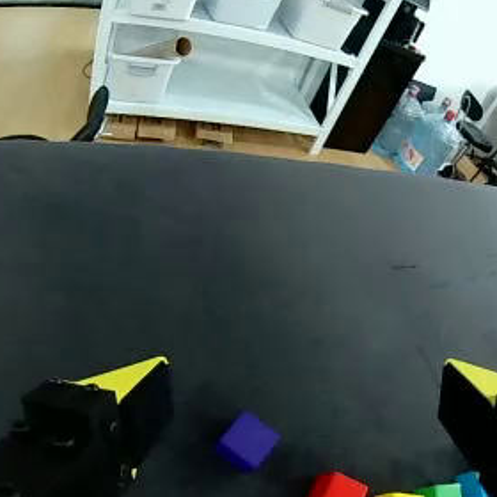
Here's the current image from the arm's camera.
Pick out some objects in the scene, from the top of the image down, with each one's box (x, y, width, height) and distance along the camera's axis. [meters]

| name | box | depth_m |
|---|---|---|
| white plastic bin | [106, 53, 75, 50] | 1.284 |
| plastic water bottle | [371, 85, 51, 73] | 2.117 |
| plastic water bottle | [396, 110, 66, 66] | 2.102 |
| purple cube | [217, 412, 63, 58] | 0.213 |

